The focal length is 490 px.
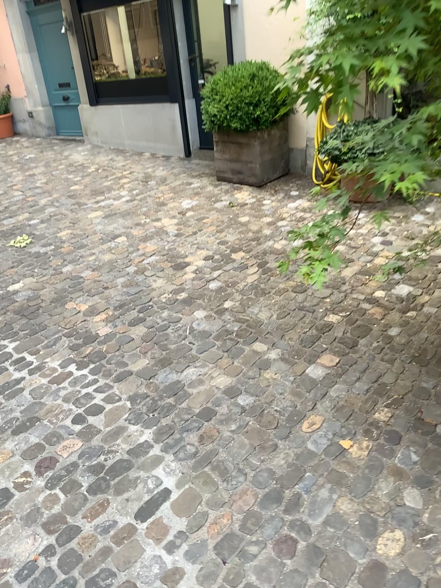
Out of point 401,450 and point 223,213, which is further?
point 223,213

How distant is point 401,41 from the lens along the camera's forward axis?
900 millimetres

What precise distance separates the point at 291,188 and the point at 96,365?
307cm

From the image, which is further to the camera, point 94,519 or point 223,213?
point 223,213

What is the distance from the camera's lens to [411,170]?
3.34 feet

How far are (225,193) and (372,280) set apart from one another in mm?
2233

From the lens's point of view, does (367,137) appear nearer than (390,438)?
Yes

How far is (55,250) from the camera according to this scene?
3.89m

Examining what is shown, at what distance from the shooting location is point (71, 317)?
9.70 feet

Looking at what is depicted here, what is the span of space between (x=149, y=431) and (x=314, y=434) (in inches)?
27.1

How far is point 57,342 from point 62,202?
2.64 m

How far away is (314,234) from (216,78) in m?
4.08

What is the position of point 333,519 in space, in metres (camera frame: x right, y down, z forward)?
(0.38, 0.78, 1.64)

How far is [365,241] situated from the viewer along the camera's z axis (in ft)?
12.0

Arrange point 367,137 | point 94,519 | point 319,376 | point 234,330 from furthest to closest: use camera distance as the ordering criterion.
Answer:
1. point 234,330
2. point 319,376
3. point 94,519
4. point 367,137

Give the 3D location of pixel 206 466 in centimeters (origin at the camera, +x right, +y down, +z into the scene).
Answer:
(-5, 69, 188)

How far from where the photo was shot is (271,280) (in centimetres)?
319

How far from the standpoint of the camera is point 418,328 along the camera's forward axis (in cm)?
259

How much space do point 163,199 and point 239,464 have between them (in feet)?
11.2

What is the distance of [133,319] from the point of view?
2889 millimetres

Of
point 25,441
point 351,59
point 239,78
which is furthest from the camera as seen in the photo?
point 239,78

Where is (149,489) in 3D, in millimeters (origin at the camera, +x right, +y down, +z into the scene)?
(-258, 742, 1800)

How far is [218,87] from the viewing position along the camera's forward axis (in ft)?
15.5
